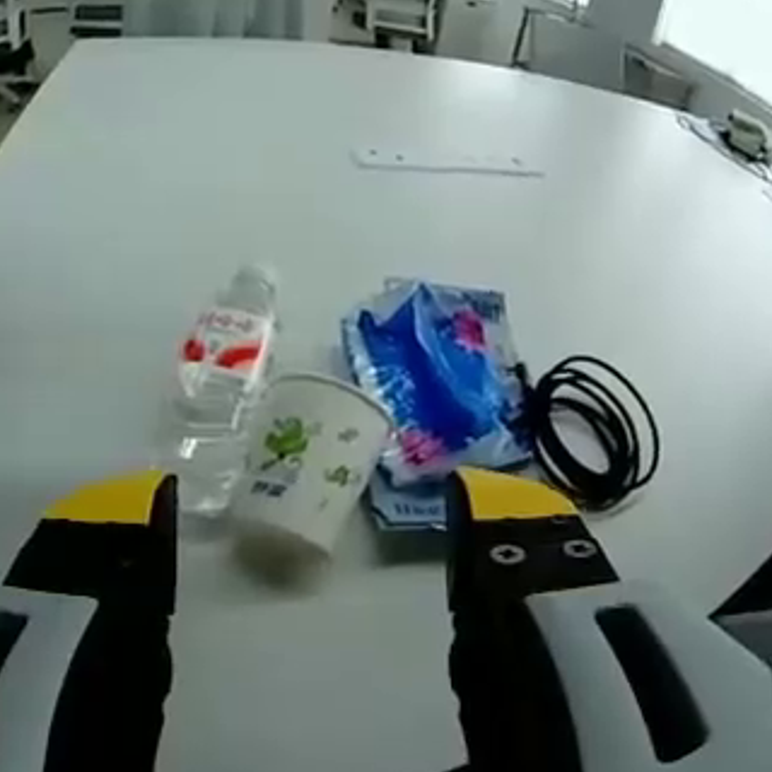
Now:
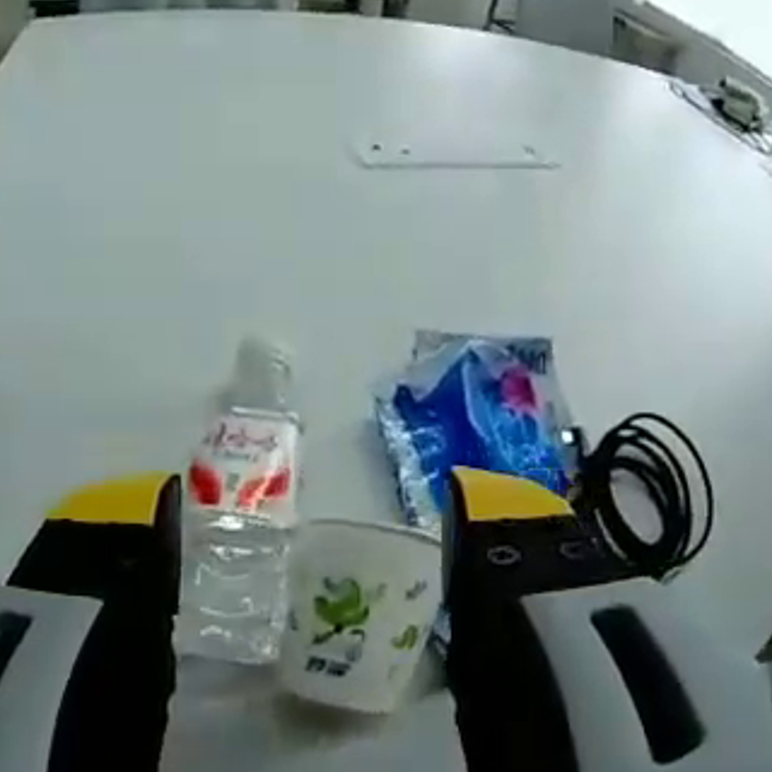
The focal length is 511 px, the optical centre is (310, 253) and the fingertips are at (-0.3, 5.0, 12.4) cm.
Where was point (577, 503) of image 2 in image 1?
[518, 426]
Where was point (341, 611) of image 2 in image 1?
[284, 443]
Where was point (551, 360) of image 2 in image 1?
[503, 312]
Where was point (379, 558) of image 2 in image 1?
[320, 405]
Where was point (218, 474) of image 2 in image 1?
[204, 341]
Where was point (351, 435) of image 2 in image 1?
[322, 355]
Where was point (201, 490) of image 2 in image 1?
[188, 353]
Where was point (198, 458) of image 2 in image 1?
[191, 334]
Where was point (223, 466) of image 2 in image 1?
[208, 336]
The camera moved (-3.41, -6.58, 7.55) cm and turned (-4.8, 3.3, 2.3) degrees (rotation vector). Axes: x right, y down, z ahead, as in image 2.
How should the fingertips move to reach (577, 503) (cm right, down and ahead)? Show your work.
Match in image 1: (518, 426)
Lens distortion: too large to triangulate
Estimated depth ~ 24.4 cm
Right of the camera ~ 15.7 cm
Down from the camera ~ 14.6 cm
From the fingertips = (right, down, depth) - fingertips = (15.7, 14.6, 24.4) - (-0.3, 5.0, 12.4) = (16.0, 9.6, 12.0) cm
If I closed now, would that point be between the fingertips? no
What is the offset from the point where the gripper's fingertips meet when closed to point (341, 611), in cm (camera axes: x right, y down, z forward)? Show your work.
Match in image 1: (284, 443)
Lens distortion: too large to triangulate
Estimated depth ~ 16.1 cm
Right of the camera ~ 1.2 cm
Down from the camera ~ 13.8 cm
From the fingertips = (right, down, depth) - fingertips = (1.2, 13.8, 16.1) - (-0.3, 5.0, 12.4) = (1.5, 8.8, 3.7) cm
If I closed now, would that point be between the fingertips? no
